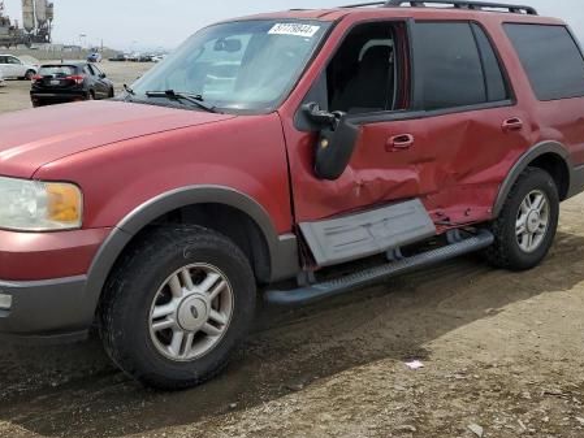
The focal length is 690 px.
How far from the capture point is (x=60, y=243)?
112 inches

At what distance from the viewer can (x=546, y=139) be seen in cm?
523

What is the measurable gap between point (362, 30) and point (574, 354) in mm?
2222

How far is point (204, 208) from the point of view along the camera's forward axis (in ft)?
11.6

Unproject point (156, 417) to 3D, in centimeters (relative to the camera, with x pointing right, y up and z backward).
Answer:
(-61, -90, -310)

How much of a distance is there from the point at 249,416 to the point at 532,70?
3.49m

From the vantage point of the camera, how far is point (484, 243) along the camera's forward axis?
496 cm

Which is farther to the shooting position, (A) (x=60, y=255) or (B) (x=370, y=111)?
(B) (x=370, y=111)

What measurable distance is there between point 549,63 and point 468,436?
3387 millimetres

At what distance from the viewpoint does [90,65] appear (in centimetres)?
2349

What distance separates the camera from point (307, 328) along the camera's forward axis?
13.7 feet

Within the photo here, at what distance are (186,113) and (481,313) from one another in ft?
7.61

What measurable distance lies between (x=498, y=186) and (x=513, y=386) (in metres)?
1.81

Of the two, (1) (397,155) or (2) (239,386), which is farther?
(1) (397,155)

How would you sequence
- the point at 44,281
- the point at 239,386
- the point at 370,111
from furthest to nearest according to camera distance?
the point at 370,111 → the point at 239,386 → the point at 44,281

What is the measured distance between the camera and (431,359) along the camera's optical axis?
381 centimetres

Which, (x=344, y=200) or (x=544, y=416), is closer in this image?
(x=544, y=416)

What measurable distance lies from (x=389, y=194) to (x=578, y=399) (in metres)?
1.47

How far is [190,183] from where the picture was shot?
319 cm

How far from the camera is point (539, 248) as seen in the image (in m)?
5.46

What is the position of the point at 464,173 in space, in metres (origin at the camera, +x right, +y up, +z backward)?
(1.15, 0.30, -4.65)

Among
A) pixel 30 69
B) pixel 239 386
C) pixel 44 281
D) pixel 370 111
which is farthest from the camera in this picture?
pixel 30 69

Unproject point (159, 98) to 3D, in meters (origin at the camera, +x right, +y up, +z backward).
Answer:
(-0.79, 0.72, -4.05)
